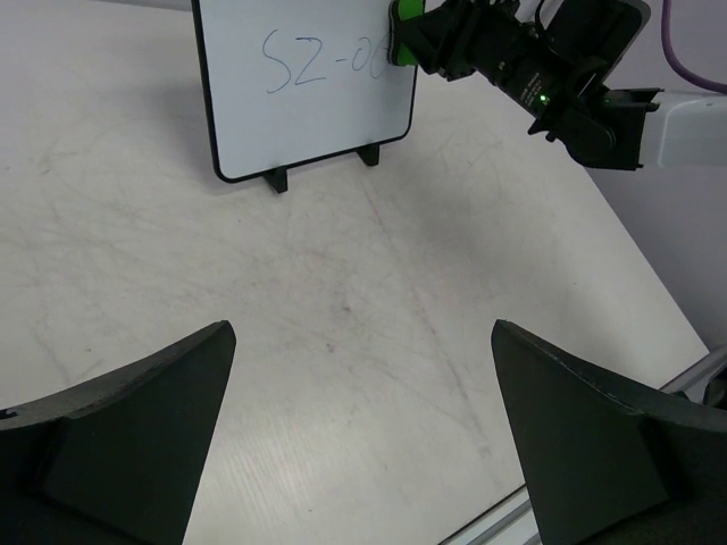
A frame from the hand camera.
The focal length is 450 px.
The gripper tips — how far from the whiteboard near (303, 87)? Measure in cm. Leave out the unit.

39.5

